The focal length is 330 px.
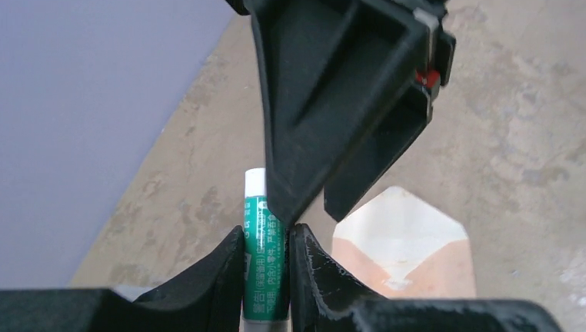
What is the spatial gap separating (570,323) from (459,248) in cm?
11.5

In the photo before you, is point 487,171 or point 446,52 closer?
point 446,52

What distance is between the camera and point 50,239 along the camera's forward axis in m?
0.50

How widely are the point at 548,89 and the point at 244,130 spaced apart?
45.8 cm

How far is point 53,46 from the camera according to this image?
0.47m

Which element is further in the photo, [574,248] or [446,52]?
[574,248]

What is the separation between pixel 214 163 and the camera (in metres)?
0.56

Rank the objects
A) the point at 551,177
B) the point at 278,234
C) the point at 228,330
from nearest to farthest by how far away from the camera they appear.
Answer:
the point at 228,330 < the point at 278,234 < the point at 551,177

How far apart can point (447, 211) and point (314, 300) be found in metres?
0.38

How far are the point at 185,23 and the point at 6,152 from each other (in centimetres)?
40.4

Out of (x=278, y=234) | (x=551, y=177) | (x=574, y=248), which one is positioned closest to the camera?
(x=278, y=234)

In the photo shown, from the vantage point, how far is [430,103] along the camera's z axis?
0.552 feet

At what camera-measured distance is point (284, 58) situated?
12.6cm

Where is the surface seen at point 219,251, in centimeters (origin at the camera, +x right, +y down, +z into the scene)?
(-2.3, 2.7, 10.2)

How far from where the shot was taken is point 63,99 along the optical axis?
1.625ft

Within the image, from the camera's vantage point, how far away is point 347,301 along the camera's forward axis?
0.07 meters

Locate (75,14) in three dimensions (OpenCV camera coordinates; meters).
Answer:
(-0.326, -0.226, 0.495)

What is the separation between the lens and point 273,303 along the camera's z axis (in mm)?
121

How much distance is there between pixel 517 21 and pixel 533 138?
0.23m

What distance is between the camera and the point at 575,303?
32.1cm

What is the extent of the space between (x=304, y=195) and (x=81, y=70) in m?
0.54

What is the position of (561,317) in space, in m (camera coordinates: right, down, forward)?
(0.264, 0.149, 0.318)

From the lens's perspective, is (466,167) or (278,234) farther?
(466,167)
